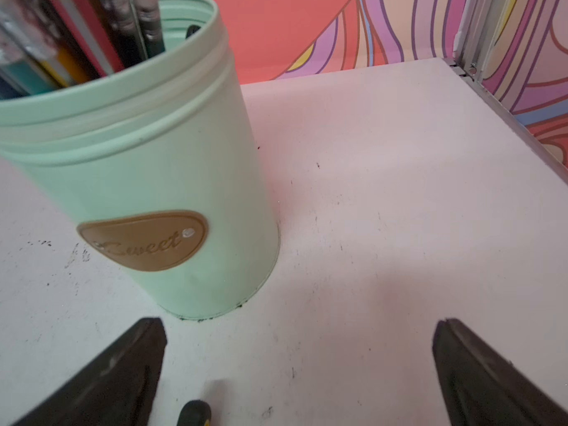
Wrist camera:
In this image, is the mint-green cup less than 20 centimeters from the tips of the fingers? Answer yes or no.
yes
